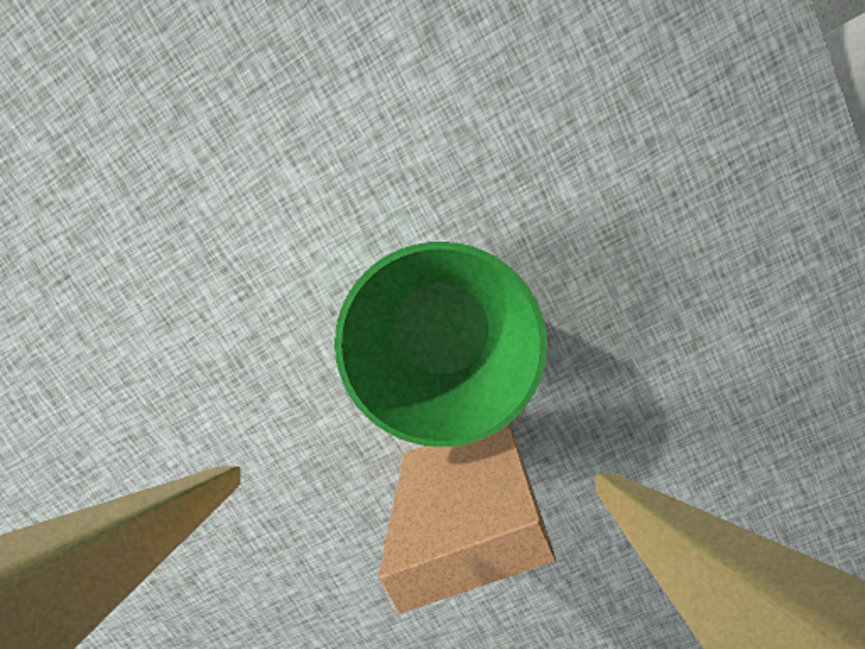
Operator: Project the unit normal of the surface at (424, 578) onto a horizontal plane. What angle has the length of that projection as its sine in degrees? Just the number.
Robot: 0
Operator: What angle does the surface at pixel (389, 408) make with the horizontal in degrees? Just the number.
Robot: 68
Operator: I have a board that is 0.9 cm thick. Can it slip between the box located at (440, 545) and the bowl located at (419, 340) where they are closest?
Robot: yes
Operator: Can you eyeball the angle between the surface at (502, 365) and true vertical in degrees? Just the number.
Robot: 25
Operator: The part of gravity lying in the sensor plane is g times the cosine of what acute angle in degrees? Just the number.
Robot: 78
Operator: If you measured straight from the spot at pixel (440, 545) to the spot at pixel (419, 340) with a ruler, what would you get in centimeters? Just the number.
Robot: 12.2
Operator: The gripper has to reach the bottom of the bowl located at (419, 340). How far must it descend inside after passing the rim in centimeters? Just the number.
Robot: 5.0
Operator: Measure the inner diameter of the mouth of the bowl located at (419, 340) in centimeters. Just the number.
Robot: 10.6
